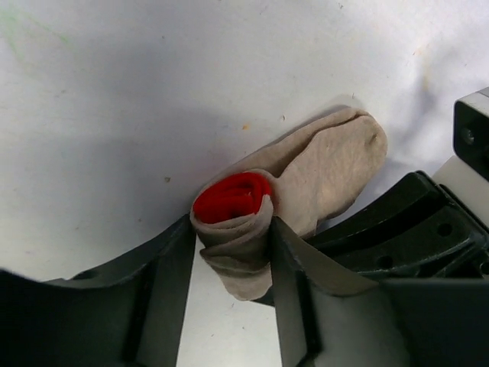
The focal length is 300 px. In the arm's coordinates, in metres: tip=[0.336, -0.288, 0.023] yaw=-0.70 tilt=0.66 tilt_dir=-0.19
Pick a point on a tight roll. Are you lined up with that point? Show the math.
Tight roll: at (237, 228)
Where the gripper would land if lowered vertically: (231, 221)
Offset right in the picture ≈ -0.006 m
Offset up in the picture ≈ 0.008 m (measured in the arm's xy plane; from this camera angle, the point appears below the landing spot)
Picture right, in the arm's axes = (cos(yaw), sin(yaw)) = (cos(-0.70), sin(-0.70)) = (0.765, -0.644)
Picture up, in the arm's axes = (-sin(yaw), cos(yaw)) = (0.644, 0.765)
Move = offset right × picture right + offset up × picture up = -0.006 × (0.765, -0.644) + 0.008 × (0.644, 0.765) = (0.001, 0.010) m
Goal = tip + move = (0.336, -0.288) + (0.001, 0.010) = (0.337, -0.278) m
Distance to move = √(0.001² + 0.010²) = 0.010 m
Lined up (within 0.02 m)? 0.010 < 0.02, so yes
